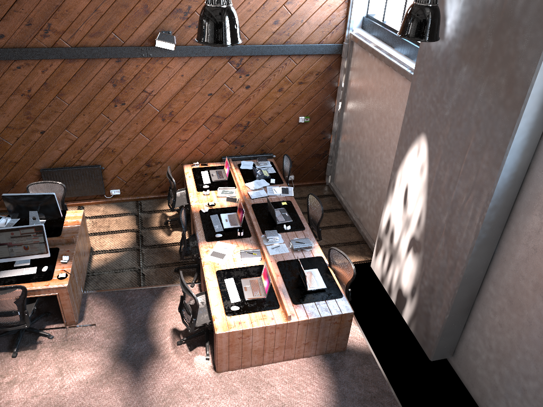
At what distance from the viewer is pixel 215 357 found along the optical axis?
5.90 m

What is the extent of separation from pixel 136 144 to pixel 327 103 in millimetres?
3622

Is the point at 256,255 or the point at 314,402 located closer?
the point at 314,402

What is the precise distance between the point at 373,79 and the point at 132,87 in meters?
3.99

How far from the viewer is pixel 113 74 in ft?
25.2

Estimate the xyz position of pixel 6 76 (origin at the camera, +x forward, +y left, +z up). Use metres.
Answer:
(7.32, 4.12, 1.98)

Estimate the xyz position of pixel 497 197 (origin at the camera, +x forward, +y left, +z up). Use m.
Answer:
(4.70, -2.26, 0.06)

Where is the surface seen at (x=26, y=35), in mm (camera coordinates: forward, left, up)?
(7074, 3681, 2533)

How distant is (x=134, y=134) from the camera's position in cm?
834

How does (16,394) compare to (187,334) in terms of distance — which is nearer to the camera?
(16,394)

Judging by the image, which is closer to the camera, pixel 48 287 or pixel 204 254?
pixel 48 287

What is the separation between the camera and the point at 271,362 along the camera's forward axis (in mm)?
6025

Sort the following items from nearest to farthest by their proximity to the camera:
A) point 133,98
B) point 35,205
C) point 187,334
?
point 187,334 → point 35,205 → point 133,98

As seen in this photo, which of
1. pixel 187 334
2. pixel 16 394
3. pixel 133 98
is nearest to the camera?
pixel 16 394

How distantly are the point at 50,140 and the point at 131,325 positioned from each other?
368cm

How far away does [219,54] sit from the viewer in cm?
788

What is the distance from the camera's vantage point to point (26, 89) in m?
7.49

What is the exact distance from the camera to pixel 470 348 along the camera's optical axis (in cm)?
577

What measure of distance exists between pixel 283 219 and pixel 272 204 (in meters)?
0.47

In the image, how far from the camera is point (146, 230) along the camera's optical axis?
8260mm

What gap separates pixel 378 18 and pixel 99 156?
5.37m

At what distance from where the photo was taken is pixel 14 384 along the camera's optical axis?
18.4ft

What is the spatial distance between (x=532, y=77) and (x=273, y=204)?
14.7 ft
